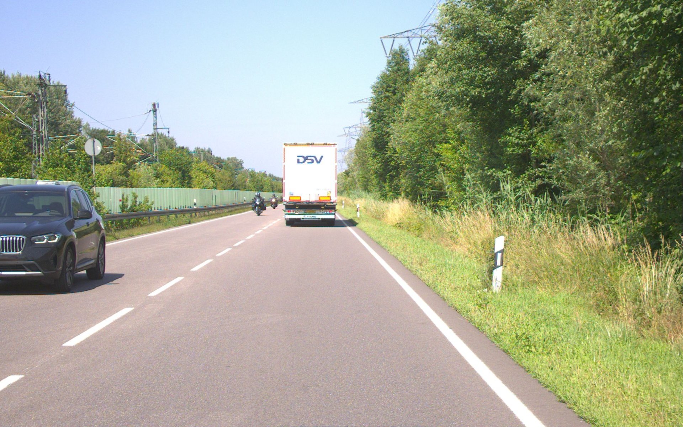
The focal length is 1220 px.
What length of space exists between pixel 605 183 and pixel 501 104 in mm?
8230

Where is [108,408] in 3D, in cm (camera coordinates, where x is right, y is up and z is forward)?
(-163, -140, 859)

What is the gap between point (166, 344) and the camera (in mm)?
12252

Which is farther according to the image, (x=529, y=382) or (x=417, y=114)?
(x=417, y=114)

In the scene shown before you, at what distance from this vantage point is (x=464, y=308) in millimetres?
16087

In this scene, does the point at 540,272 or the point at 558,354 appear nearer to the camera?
the point at 558,354

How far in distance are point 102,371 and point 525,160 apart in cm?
2578

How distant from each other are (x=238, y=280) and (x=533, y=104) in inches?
623

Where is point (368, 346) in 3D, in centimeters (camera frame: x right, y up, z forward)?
(29, -138, 1233)

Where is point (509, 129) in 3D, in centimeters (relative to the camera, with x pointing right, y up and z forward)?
(531, 246, 3794)

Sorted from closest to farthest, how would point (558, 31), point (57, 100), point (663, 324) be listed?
point (663, 324) → point (558, 31) → point (57, 100)

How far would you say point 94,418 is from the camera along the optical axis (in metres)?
8.34

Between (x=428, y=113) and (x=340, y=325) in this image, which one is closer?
(x=340, y=325)

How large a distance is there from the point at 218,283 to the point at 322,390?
10.9 metres

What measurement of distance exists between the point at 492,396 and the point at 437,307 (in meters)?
7.14

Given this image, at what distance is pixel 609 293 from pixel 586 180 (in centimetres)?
1630

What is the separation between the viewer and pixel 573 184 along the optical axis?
107ft

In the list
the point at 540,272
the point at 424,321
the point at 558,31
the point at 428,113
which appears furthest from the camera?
the point at 428,113

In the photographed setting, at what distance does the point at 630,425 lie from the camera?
766 centimetres

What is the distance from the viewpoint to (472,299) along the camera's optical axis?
16416 mm

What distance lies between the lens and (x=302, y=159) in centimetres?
5659

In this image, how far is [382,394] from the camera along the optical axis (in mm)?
9251

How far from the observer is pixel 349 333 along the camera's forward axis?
1319 cm
